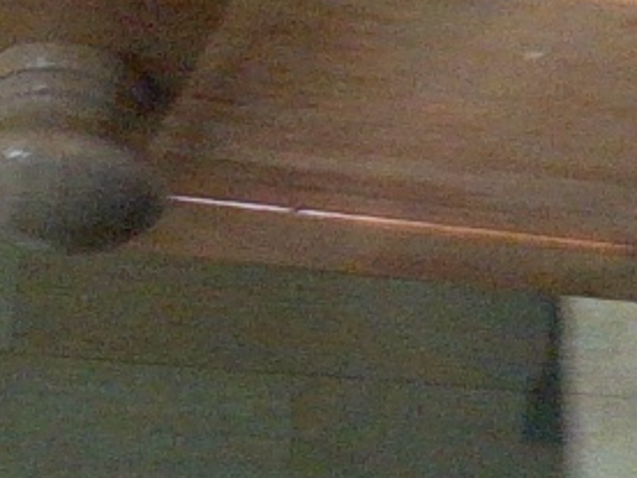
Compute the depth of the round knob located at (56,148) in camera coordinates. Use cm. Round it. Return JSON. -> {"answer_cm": 9}
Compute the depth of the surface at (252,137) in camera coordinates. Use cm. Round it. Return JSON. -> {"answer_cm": 12}
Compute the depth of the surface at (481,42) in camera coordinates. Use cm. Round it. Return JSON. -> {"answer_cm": 9}
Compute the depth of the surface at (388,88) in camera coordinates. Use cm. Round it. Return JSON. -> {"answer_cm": 10}
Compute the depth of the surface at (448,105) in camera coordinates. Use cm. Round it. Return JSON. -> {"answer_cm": 11}
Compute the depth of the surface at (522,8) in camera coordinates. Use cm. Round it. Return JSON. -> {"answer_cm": 9}
